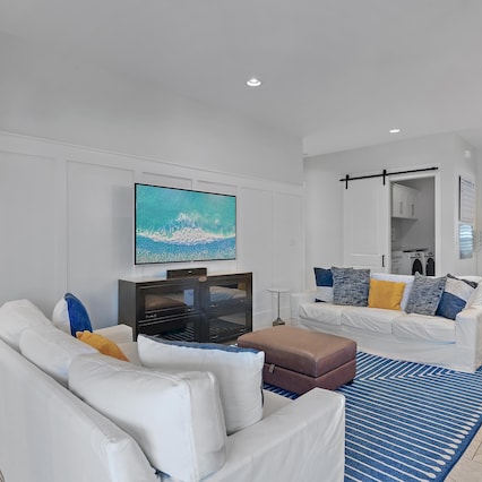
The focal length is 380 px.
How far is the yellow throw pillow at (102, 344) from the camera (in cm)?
191.0
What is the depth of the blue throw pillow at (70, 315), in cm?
239.5
